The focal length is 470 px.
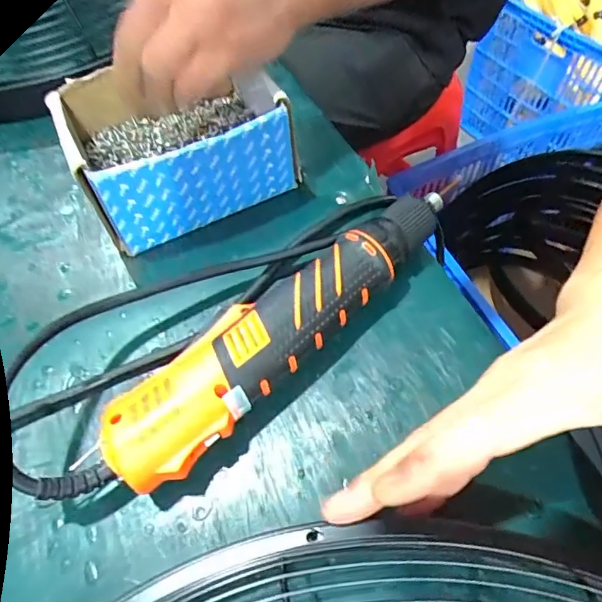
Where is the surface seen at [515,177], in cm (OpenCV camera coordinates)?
(42.4, -24.5, 92.6)

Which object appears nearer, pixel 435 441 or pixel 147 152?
pixel 435 441

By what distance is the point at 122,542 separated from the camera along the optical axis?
227 mm

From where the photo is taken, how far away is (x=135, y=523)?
0.232 metres

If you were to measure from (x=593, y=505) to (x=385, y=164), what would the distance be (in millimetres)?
724

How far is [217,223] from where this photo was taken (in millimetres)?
331

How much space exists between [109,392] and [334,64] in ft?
1.637

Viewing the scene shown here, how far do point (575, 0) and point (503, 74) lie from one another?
22.4 cm

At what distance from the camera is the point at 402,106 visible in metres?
0.679

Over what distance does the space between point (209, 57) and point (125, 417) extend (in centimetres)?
20.1

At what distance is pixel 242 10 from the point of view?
0.248 meters

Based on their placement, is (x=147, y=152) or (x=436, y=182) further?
(x=436, y=182)

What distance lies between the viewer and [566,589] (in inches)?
7.93

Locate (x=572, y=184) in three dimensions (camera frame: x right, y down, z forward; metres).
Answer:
(0.524, -0.225, 0.907)

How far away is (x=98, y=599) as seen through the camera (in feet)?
0.703

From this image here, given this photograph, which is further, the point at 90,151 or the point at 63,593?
the point at 90,151

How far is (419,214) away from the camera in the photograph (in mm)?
292

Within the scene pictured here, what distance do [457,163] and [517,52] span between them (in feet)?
1.967

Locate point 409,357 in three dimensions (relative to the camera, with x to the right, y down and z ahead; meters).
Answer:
(0.064, 0.033, 0.277)

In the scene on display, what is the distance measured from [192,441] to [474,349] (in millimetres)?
169

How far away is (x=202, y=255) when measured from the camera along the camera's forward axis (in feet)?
1.020

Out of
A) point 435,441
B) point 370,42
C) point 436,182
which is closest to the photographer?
point 435,441

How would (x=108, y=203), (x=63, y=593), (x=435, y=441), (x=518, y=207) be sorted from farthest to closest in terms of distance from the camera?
1. (x=518, y=207)
2. (x=108, y=203)
3. (x=63, y=593)
4. (x=435, y=441)
